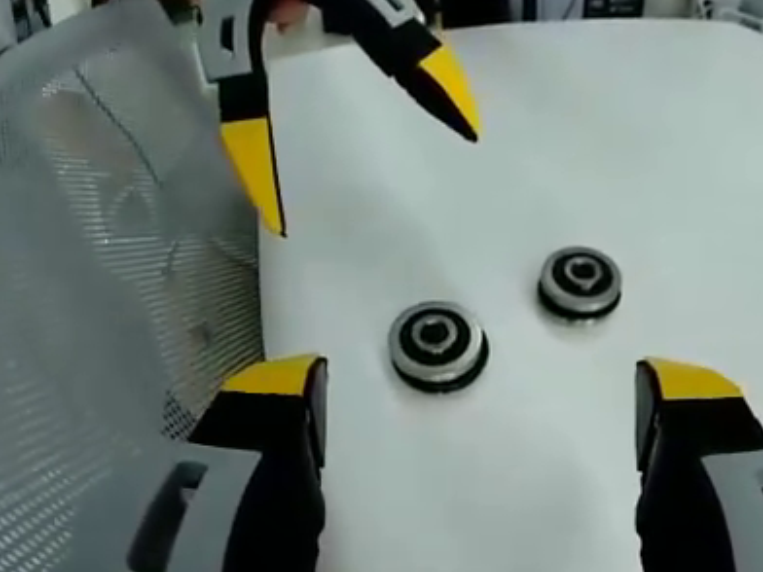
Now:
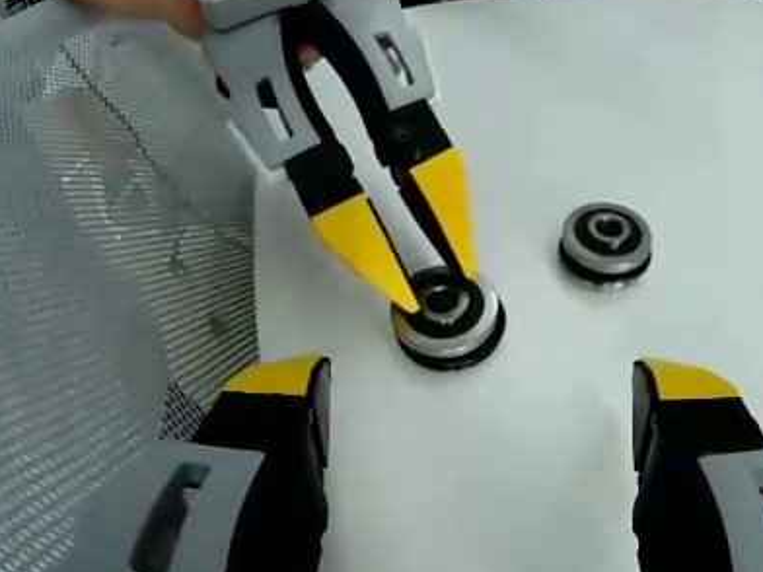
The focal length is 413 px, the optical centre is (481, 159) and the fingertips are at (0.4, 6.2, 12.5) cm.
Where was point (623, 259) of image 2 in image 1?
[595, 299]
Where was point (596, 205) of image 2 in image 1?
[572, 249]
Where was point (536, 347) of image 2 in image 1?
[518, 374]
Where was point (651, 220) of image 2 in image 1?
[621, 263]
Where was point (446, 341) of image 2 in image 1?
[436, 368]
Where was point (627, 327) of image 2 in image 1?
[599, 359]
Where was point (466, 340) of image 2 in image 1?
[453, 368]
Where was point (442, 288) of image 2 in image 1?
[434, 322]
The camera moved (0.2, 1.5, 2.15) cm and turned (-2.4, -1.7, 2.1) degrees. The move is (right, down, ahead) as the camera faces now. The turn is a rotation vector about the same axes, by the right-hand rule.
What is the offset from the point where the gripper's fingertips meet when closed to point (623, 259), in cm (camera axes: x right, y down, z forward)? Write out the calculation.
Same point in image 1: (595, 299)
Lens distortion: too large to triangulate
Depth ~ 16.5 cm
Right of the camera ~ 6.1 cm
Down from the camera ~ 4.3 cm
Offset = (right, down, depth) - fingertips = (6.1, 4.3, 16.5) - (0.4, 6.2, 12.5) = (5.7, -1.9, 4.0) cm
Between the fingers? no
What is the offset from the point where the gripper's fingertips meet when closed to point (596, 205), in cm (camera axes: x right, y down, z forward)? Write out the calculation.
Same point in image 1: (572, 249)
Lens distortion: too large to triangulate
Depth ~ 19.4 cm
Right of the camera ~ 5.6 cm
Down from the camera ~ 2.2 cm
Offset = (right, down, depth) - fingertips = (5.6, 2.2, 19.4) - (0.4, 6.2, 12.5) = (5.2, -4.0, 6.9) cm
Between the fingers? no
